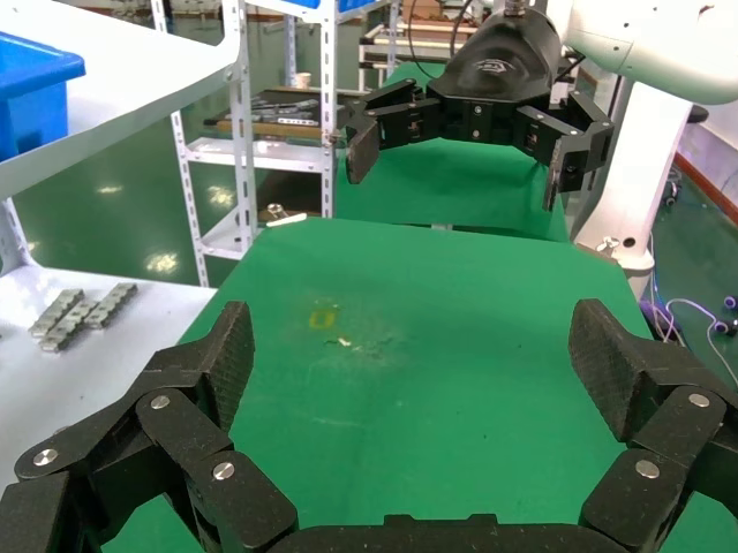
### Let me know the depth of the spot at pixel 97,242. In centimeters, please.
244.2 cm

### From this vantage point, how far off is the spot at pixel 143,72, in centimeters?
58.2 cm

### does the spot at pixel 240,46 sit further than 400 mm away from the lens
yes

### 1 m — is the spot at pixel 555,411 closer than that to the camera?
yes

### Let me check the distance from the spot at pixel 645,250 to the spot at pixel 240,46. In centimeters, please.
171.0 cm

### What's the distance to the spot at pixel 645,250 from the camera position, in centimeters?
186.8 cm

